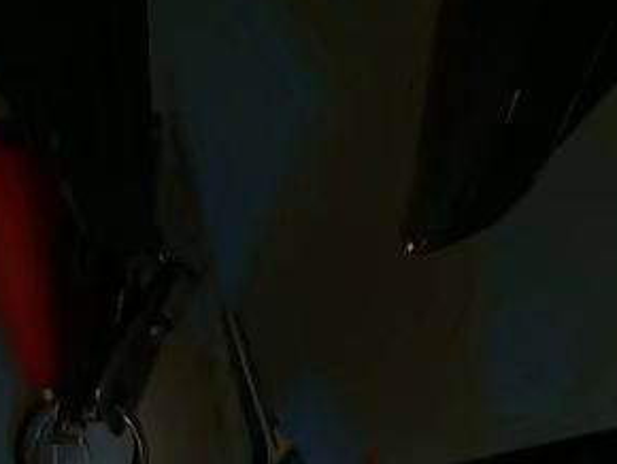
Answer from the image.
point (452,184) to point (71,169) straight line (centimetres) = 4
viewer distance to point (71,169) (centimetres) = 8
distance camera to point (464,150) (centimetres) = 9
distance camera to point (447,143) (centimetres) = 10
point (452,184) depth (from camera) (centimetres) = 10
